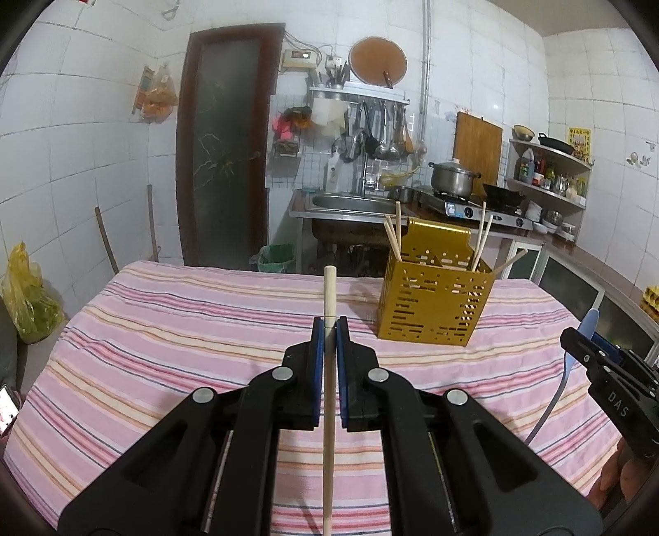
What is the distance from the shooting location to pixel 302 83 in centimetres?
124.2

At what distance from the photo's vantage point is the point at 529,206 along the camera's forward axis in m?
1.547

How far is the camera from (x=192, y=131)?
131.4 cm

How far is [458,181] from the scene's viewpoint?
45.91 inches

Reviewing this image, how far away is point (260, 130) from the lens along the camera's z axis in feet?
4.476

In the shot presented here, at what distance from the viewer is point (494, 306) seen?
442 mm

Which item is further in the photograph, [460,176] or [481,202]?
[481,202]

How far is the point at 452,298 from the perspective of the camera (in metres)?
0.320

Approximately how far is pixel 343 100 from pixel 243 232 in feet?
3.461

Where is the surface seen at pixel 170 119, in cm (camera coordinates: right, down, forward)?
(-104.9, -94.5, 124.0)

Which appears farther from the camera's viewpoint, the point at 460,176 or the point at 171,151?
the point at 171,151

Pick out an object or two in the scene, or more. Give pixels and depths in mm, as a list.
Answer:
- table [165,371]: 245 mm

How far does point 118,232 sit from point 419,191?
1828 mm

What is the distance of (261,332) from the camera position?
34.4cm

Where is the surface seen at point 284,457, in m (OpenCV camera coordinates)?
(-0.042, 0.182, 0.185)

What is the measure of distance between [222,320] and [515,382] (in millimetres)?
446

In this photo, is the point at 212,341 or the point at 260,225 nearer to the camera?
the point at 212,341

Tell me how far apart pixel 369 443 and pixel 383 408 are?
19.7 cm
